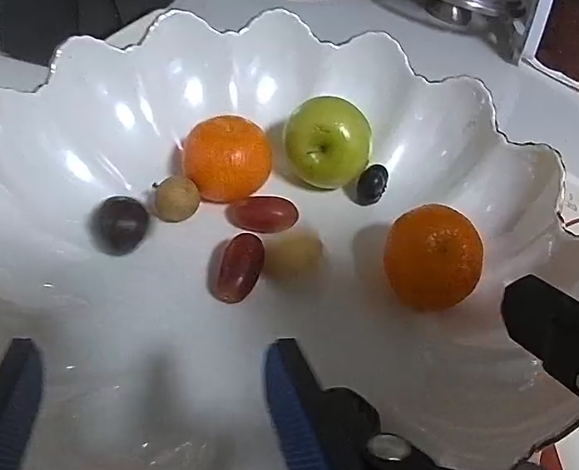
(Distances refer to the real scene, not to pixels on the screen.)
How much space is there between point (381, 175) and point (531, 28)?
0.964 feet

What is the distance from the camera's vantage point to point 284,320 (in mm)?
225

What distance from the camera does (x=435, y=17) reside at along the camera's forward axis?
0.513m

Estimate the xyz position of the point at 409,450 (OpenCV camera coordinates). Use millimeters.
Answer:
(23, 37, 83)

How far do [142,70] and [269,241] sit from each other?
0.383 feet

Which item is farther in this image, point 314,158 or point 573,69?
point 573,69

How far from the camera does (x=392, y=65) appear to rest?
0.287m

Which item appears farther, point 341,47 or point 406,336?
point 341,47

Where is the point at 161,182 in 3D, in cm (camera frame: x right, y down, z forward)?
(-6.1, -2.5, 24.1)

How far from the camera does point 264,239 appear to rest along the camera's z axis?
25.0 centimetres

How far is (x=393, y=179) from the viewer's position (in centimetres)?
28.9

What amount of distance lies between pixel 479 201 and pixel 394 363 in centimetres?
10.2

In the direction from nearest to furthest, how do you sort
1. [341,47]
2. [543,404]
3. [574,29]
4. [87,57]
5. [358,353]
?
[543,404] → [358,353] → [87,57] → [341,47] → [574,29]

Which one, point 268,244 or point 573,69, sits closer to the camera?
point 268,244

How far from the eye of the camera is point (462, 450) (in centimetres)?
16.7

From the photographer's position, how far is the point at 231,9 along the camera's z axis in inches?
17.67

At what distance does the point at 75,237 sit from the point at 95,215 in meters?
0.017

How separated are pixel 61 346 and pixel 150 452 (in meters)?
0.057

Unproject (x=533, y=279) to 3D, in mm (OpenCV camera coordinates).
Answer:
(69, 12, 131)

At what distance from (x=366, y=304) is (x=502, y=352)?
6.9 cm

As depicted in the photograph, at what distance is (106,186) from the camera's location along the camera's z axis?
248 mm

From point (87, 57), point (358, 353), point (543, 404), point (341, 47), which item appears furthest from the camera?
point (341, 47)

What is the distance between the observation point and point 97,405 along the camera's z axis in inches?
6.87
